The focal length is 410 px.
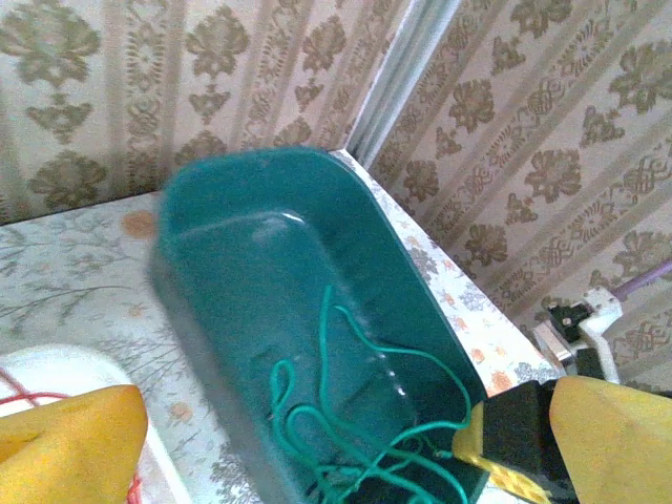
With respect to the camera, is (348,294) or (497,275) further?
(497,275)

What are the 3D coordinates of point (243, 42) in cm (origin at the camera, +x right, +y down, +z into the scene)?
(-9.7, -21.1, 40.8)

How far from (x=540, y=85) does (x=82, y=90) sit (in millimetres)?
478

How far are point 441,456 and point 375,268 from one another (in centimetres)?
13.8

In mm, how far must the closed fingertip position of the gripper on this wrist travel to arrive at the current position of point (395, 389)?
248

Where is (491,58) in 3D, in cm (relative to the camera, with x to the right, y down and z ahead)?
(19.0, -24.3, 50.7)

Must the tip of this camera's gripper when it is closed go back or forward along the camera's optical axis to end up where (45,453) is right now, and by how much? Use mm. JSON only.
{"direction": "back", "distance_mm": 28}

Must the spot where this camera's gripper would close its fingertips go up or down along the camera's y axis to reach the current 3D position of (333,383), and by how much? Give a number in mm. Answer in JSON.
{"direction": "down", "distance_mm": 64}

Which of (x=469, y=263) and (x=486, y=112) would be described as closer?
(x=486, y=112)

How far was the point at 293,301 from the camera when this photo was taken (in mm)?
317

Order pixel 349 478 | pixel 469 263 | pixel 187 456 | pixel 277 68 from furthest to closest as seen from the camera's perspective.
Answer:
pixel 469 263, pixel 277 68, pixel 187 456, pixel 349 478

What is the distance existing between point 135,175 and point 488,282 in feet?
1.621

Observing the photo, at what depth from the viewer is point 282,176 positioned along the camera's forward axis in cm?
29.4

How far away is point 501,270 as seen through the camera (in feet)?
1.941

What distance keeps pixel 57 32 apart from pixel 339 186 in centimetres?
23.8

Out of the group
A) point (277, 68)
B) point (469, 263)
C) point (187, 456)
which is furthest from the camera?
point (469, 263)

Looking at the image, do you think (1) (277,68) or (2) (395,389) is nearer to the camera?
(2) (395,389)

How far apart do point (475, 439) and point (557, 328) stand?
98 millimetres

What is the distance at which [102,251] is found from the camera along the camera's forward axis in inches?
15.16

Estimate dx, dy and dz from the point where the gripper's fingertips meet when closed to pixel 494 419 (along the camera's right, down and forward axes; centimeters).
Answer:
(9.2, 6.7, 15.3)

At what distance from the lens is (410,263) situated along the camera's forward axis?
0.969 feet

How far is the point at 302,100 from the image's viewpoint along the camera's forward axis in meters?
0.530

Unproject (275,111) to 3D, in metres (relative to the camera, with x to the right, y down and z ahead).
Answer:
(-0.080, -0.177, 0.513)

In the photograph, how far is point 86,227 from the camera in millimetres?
395

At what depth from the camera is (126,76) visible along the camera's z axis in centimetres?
35.7

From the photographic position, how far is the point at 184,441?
31.2cm

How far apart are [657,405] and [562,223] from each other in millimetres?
492
